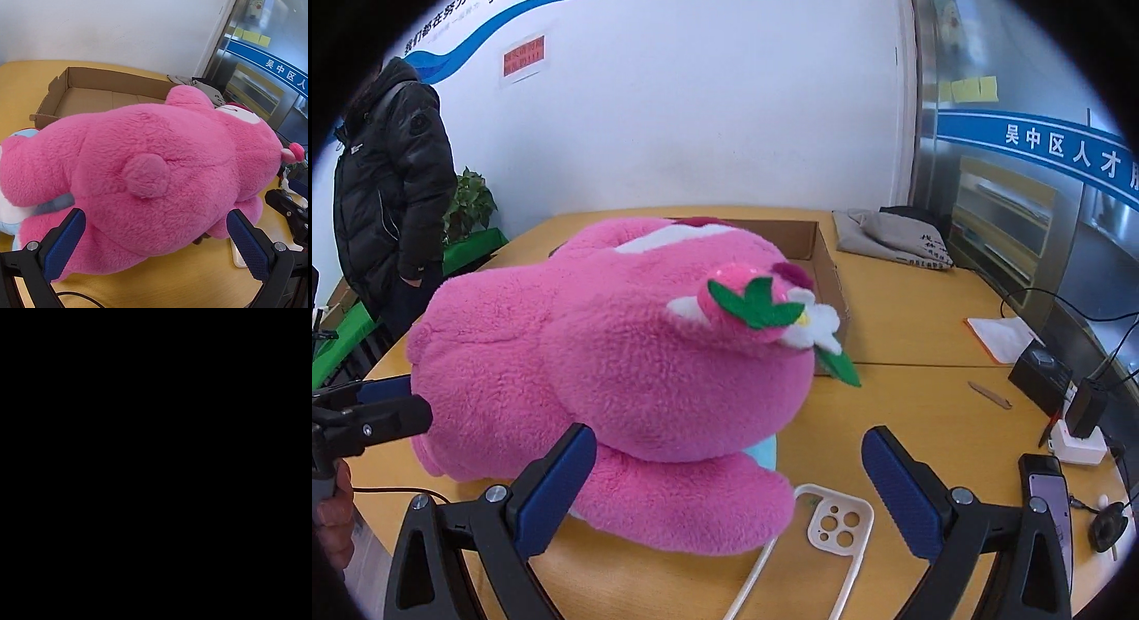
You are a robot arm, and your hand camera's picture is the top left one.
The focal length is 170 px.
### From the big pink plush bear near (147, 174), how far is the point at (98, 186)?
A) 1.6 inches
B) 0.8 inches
A)

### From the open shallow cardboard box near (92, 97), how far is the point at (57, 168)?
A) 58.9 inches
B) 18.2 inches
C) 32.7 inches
B)

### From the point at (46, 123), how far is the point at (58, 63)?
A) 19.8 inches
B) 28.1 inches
B)

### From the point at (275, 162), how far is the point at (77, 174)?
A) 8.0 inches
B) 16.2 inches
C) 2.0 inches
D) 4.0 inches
A)

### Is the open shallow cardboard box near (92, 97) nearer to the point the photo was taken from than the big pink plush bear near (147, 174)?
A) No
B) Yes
A)

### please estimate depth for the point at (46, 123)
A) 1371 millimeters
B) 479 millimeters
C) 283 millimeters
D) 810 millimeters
C)

